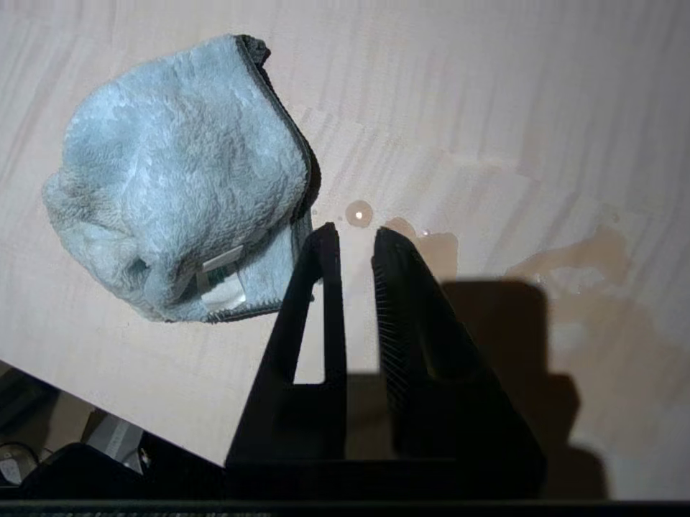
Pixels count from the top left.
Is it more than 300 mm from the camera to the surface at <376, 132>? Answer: No.
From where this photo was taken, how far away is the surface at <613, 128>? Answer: The distance from the camera to the surface at <613, 128> is 240 mm.
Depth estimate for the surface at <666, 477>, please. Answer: The depth of the surface at <666, 477> is 235 mm.
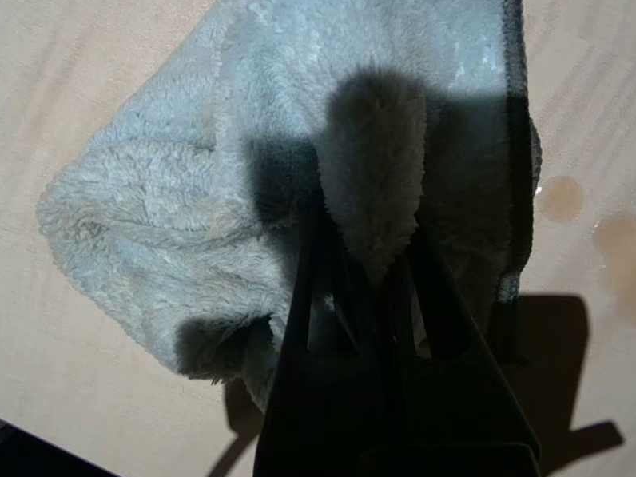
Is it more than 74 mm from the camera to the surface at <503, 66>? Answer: Yes.
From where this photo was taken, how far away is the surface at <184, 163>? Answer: The distance from the camera to the surface at <184, 163> is 140 mm.
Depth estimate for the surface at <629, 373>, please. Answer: The depth of the surface at <629, 373> is 176 mm.
